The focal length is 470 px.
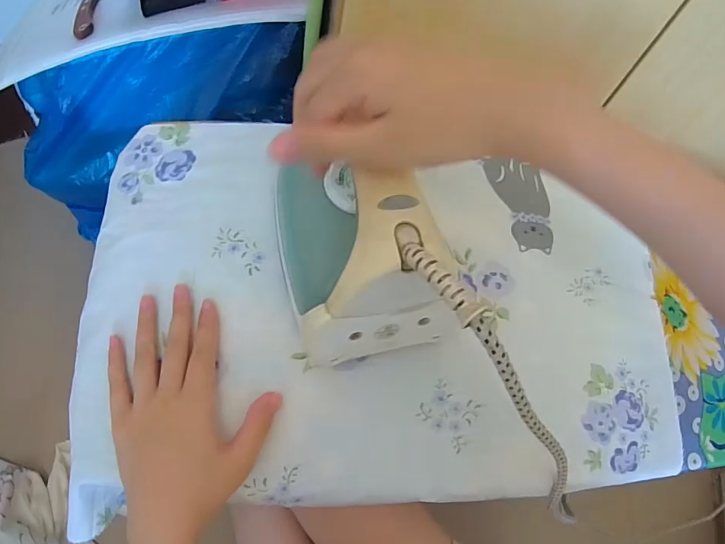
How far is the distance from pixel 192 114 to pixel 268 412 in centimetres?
48.0

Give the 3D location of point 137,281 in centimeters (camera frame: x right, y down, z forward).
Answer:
(-16.9, 0.1, 32.3)

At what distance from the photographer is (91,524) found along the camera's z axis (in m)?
0.281

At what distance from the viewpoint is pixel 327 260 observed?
29.9 cm

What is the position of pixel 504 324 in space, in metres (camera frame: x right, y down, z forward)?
(0.111, 0.039, 0.353)

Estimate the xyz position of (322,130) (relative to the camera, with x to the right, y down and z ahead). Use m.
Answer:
(-0.019, -0.066, 0.212)

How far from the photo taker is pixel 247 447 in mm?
278

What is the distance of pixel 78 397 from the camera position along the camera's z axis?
0.937ft

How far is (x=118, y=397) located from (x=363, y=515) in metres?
0.236

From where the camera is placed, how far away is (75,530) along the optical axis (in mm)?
276

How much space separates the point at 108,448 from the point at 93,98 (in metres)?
0.510

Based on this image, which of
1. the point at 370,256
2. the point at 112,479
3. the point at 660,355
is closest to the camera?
the point at 370,256

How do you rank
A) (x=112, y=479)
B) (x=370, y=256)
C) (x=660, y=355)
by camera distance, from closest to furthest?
(x=370, y=256) → (x=112, y=479) → (x=660, y=355)

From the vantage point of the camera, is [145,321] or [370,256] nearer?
[370,256]

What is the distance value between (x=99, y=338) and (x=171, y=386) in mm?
80

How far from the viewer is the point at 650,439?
32.3 cm

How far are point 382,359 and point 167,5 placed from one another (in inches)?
21.22

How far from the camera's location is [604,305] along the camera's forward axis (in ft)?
1.206

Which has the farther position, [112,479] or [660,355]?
[660,355]

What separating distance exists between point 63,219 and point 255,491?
1.126m

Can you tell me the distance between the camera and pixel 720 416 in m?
0.334

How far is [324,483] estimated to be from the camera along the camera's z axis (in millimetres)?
288
